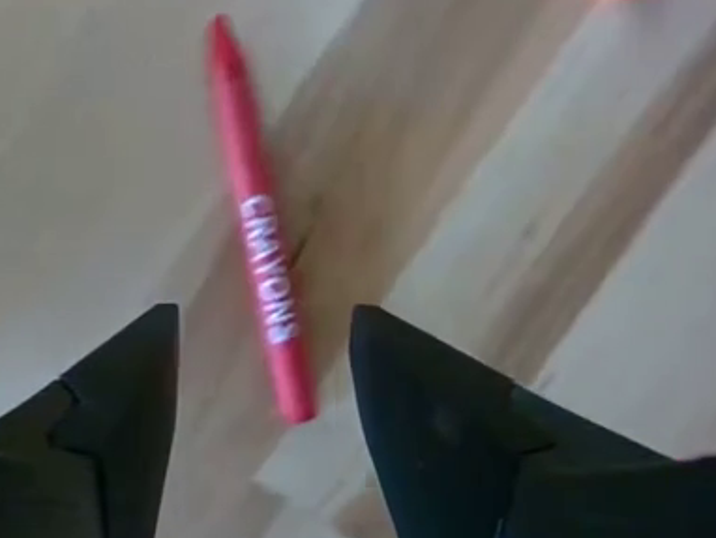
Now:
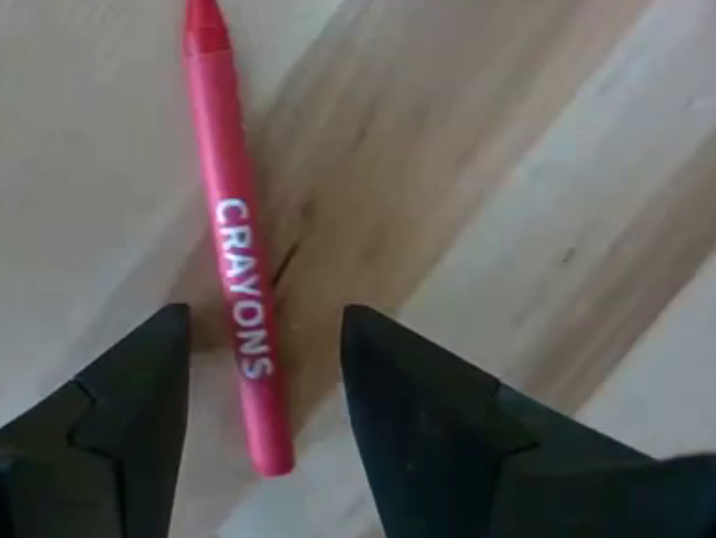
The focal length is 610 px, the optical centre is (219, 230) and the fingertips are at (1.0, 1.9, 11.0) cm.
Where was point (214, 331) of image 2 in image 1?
[247, 305]
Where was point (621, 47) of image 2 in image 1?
[559, 58]
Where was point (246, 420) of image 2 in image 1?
[274, 377]
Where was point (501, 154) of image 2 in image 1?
[470, 149]
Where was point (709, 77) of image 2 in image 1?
[631, 77]
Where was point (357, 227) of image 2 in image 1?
[358, 211]
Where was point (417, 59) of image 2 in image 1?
[397, 74]
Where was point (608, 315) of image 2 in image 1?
[560, 283]
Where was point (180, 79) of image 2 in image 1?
[207, 104]
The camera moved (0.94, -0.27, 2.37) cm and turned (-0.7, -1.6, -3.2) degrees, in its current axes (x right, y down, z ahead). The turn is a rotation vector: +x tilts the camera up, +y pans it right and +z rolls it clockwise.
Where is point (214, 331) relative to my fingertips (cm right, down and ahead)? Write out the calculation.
In image 1: (247, 305)
Lens distortion: small
With the camera's turn undone = (247, 305) rotated by (0.7, 1.6, 3.2) degrees = (260, 299)
Disparity in x = 260 - 214 = 46 px
Pixels from centre = 260 - 219 = 41 px
Depth = (focal length * move right - pixels from centre * move ahead) / disparity = (610 * 0.94 - 41 * 2.37) / 46 = (573.4 - 97.17) / 46 = 476.23 / 46 = 10.4 cm
Right of the camera = (x - centre x) * depth / focal length = (214 - 219) * 10.4 / 610 = -0.1 cm
Down from the camera = (y - centre y) * depth / focal length = (331 - 230) * 10.4 / 610 = 1.7 cm
From the fingertips = (right, down, depth) - fingertips = (-0.1, 1.7, 10.4) - (1.0, 1.9, 11.0) = (-1.1, -0.2, -0.6) cm
Would the fingertips close on that exact spot? yes
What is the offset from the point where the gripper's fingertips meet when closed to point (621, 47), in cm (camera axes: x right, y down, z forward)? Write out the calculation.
In image 1: (559, 58)
Lens distortion: small
With the camera's turn undone = (559, 58) rotated by (0.7, 1.6, 3.2) degrees = (592, 67)
Disparity in x = 592 - 621 = -29 px
Pixels from centre = 592 - 219 = 373 px
Depth = (focal length * move right - pixels from centre * move ahead) / disparity = (610 * 0.94 - 373 * 2.37) / (-29) = (573.4 - 884.01) / (-29) = -310.61 / (-29) = 10.7 cm
Right of the camera = (x - centre x) * depth / focal length = (621 - 219) * 10.7 / 610 = 7.1 cm
Down from the camera = (y - centre y) * depth / focal length = (47 - 230) * 10.7 / 610 = -3.2 cm
From the fingertips = (right, down, depth) - fingertips = (7.1, -3.2, 10.7) - (1.0, 1.9, 11.0) = (6.1, -5.1, -0.3) cm
Would the fingertips close on that exact spot? no
